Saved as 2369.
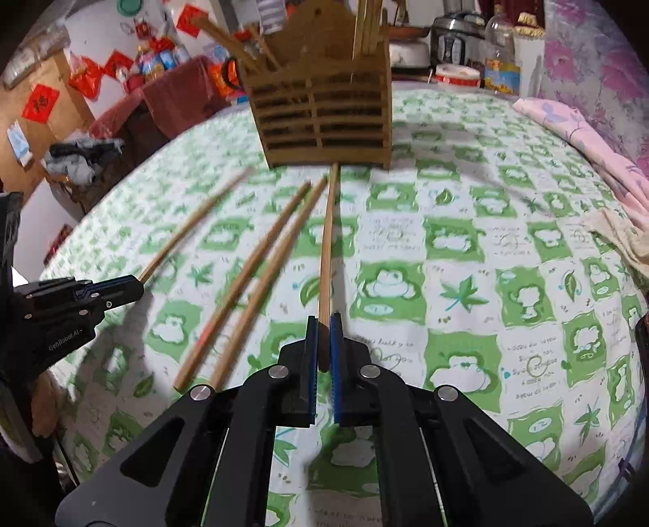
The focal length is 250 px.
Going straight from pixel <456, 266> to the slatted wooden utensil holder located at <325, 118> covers 178 millimeters.
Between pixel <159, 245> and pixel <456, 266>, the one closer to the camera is pixel <456, 266>.
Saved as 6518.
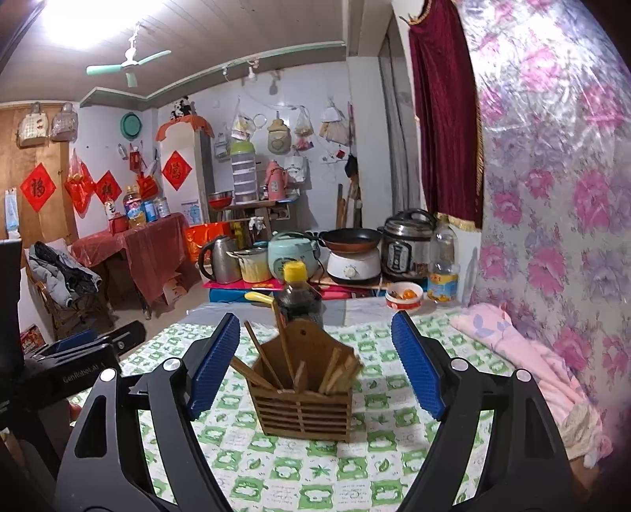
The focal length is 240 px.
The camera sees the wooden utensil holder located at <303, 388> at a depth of 292 millimeters.
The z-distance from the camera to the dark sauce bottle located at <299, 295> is 349 millimeters.
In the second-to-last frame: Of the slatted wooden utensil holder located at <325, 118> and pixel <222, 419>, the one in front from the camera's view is pixel <222, 419>.
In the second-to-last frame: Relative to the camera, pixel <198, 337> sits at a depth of 142 millimeters.
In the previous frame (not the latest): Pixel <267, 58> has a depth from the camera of 213 millimeters.
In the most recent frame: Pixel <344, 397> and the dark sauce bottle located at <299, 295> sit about 159 millimeters from each other.
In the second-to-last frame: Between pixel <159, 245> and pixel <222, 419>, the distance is 217 millimeters.
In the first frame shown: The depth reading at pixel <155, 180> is 352 millimeters.
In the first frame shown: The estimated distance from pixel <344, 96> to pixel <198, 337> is 230 millimeters.
